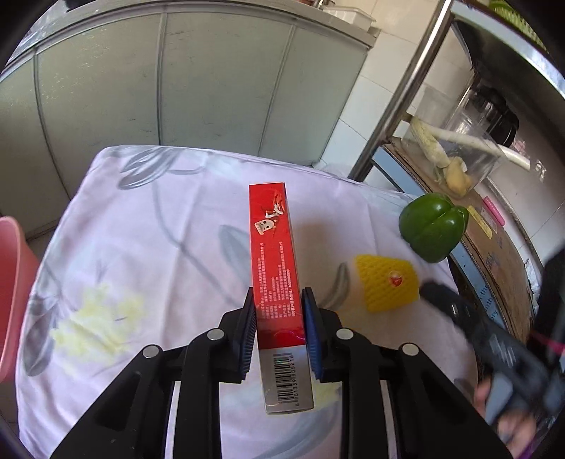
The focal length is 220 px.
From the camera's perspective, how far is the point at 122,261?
0.152 metres

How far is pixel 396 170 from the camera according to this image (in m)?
0.359

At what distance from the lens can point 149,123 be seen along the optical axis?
0.511 m

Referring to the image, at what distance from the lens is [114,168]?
0.194 metres

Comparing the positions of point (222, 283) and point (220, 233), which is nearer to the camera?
point (222, 283)

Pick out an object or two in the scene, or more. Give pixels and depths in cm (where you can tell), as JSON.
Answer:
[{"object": "pepper", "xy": [433, 226], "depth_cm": 21.7}, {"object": "tablecloth", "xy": [148, 226], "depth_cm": 17.8}, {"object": "foam net", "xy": [385, 286]}, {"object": "red box", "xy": [277, 261], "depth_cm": 11.4}]

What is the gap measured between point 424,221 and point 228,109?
0.675 meters

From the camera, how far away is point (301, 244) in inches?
8.39

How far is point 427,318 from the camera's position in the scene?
200mm

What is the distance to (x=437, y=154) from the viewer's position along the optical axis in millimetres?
347

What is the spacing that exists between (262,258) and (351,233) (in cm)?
15.4

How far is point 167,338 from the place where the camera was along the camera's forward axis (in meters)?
0.133

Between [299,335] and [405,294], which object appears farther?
[405,294]

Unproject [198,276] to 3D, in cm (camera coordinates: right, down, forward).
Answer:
(-6.8, 3.0, 16.8)

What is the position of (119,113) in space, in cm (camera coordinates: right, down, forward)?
(-47.0, -36.6, 42.1)

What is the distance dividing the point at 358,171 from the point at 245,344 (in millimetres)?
450

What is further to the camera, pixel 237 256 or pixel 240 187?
pixel 240 187

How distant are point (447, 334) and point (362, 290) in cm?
14.0
